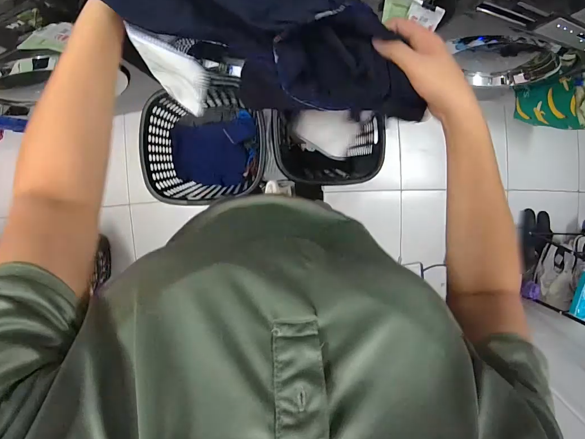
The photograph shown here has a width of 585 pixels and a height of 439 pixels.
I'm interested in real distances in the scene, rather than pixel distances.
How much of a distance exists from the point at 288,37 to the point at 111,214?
134.2cm

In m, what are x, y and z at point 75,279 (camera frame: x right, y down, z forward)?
(-0.160, 0.043, 0.219)

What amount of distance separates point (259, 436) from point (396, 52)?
0.326 meters

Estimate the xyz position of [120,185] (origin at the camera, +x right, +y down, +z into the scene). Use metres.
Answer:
(-0.738, -0.157, 1.366)

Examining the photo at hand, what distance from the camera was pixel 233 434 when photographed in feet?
0.477

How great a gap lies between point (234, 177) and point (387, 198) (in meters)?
0.641

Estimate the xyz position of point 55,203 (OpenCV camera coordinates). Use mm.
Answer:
(-180, -15, 221)

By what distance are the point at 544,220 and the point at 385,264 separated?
1.729 metres

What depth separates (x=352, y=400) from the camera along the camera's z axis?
0.168 meters

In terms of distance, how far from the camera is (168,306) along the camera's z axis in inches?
7.20

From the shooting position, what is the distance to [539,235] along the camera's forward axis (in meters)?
1.400

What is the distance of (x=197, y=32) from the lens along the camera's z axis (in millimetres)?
275

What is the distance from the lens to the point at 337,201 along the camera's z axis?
1.516m

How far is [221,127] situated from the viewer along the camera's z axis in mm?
1166

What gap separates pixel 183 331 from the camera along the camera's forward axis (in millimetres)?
176

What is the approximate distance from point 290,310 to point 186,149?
1090mm

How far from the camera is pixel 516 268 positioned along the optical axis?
0.294m
